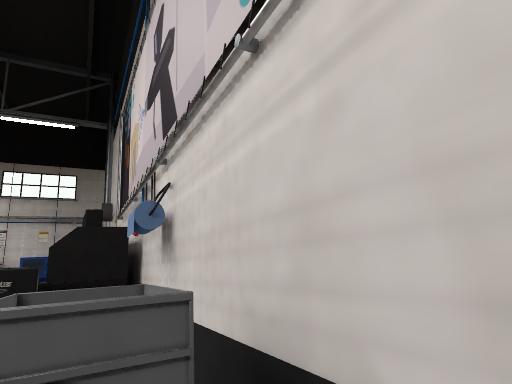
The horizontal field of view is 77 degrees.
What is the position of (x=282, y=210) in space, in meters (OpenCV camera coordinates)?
(0.094, 0.066, 1.147)

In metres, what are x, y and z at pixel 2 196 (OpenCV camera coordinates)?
(-7.775, 0.138, 9.902)

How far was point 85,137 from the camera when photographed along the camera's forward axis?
11.42 meters

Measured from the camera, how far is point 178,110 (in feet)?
7.62

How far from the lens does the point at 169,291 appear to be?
0.91 meters

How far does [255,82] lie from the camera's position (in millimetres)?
1392

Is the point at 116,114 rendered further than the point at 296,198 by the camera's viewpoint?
Yes

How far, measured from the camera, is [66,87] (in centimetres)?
901.5

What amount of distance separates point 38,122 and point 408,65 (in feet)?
28.80

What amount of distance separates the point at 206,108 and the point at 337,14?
114.9 centimetres

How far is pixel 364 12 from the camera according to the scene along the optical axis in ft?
2.79

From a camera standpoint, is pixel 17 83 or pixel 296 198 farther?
pixel 17 83

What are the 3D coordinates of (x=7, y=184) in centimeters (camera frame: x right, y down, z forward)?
(-771.8, -23.3, 1002.8)

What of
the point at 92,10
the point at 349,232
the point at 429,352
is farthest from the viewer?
the point at 92,10

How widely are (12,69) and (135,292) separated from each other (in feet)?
31.29

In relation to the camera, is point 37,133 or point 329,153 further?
point 37,133

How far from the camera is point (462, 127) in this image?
61.0 cm

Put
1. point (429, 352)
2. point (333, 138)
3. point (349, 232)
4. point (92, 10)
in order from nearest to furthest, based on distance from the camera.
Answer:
point (429, 352) < point (349, 232) < point (333, 138) < point (92, 10)

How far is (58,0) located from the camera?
613.7cm

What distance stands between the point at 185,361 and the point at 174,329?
0.07 m

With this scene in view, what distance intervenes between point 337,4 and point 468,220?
2.342ft

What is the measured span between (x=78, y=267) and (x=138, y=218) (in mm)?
1514

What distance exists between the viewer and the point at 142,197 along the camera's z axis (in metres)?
3.79
